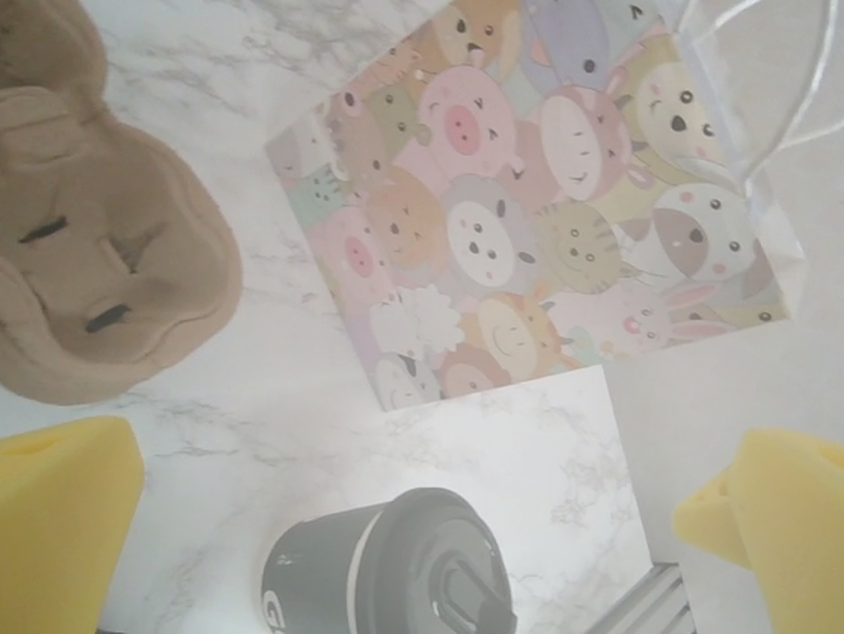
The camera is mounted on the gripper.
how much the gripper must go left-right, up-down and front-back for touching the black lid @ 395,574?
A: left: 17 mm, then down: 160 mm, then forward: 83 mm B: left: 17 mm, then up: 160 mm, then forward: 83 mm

A

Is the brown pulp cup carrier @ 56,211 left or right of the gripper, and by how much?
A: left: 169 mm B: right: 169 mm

A

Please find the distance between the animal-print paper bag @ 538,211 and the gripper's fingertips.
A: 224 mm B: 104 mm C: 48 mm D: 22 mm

A

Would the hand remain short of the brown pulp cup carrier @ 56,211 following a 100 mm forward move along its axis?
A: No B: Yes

B

